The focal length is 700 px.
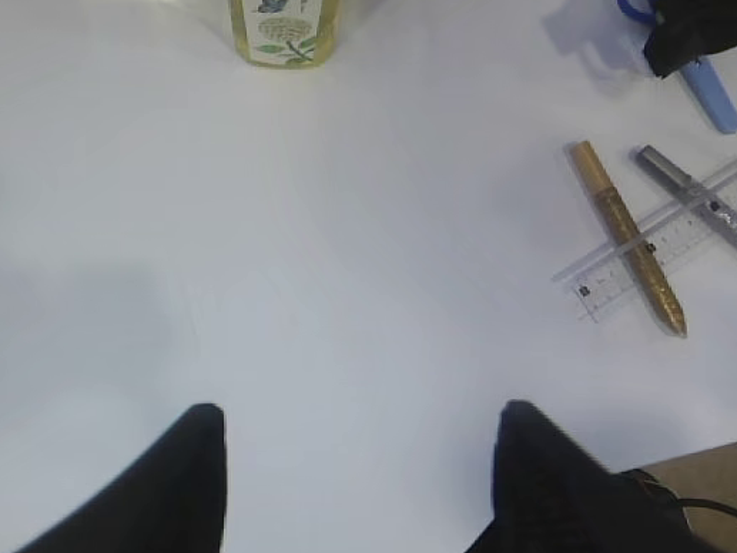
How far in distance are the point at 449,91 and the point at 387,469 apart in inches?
9.03

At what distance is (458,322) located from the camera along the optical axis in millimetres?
409

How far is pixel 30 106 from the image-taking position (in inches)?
15.78

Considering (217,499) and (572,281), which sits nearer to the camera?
(217,499)

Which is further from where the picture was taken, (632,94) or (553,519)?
(632,94)

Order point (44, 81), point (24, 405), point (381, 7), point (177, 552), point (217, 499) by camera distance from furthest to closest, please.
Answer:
1. point (381, 7)
2. point (44, 81)
3. point (24, 405)
4. point (217, 499)
5. point (177, 552)

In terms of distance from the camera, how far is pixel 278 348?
15.45 inches

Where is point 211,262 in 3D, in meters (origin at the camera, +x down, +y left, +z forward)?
(-0.008, 0.089, 0.397)

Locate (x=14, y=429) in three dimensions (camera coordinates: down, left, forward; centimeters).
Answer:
(8.0, 18.6, 36.7)

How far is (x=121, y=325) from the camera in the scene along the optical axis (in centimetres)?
38.4

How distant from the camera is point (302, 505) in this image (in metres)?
0.379

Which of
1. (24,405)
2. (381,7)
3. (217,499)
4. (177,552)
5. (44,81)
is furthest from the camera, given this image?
(381,7)

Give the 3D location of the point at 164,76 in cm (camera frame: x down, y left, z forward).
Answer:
(-11.9, 12.1, 41.4)

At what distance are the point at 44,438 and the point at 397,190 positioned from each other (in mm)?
238

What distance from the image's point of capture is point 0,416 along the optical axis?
1.205ft

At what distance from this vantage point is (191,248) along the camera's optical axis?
397mm

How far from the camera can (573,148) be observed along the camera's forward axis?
43.5 cm

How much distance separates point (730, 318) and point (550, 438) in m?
0.377

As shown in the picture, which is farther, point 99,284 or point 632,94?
point 632,94

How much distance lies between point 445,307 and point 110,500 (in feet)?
1.094

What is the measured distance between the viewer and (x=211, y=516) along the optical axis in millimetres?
107

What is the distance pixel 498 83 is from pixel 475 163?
2.18 inches

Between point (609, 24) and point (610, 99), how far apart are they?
0.168ft
